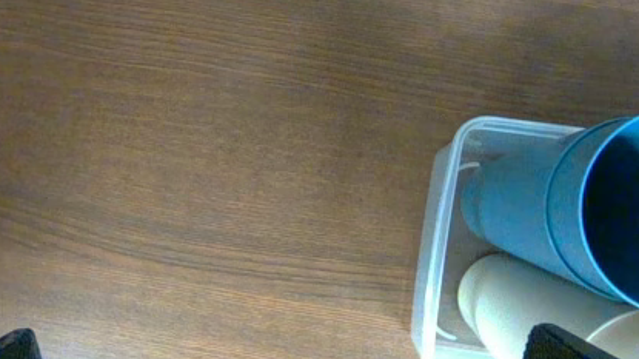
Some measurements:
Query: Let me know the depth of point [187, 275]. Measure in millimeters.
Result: It's about 413 mm away.
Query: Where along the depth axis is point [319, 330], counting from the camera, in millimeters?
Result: 414 mm, roughly.
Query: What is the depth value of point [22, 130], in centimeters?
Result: Maybe 41.4 cm.
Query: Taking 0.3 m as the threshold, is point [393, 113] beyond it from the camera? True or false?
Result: True
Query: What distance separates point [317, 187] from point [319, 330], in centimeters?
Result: Roughly 11.8 cm.
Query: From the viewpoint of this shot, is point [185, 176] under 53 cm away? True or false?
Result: True
